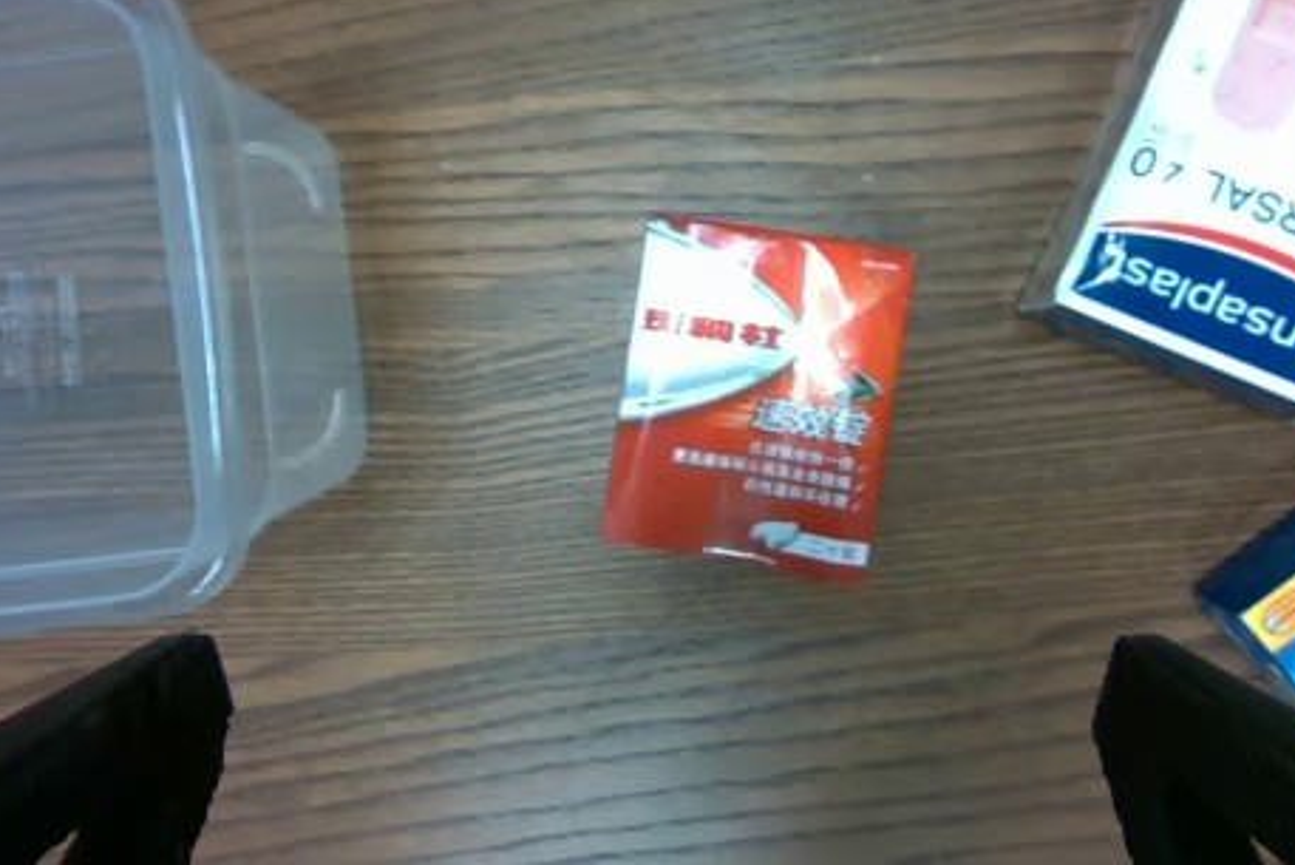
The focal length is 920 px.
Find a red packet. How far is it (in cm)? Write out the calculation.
Location: (760, 398)
Edges: (733, 556), (782, 233)
Span in the image = sqrt((782 - 733)**2 + (556 - 233)**2) = 327 px
Real span ~ 8.4 cm
Depth = focal length * real span / span in the image = 920 * 8.4 / 327 = 23.6 cm
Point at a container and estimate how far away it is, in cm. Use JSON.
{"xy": [273, 412], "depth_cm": 21.5}
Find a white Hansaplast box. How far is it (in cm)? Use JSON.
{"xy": [1265, 168], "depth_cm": 21.8}
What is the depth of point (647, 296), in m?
0.24
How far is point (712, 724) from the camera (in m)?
0.27
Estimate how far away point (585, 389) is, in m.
0.28
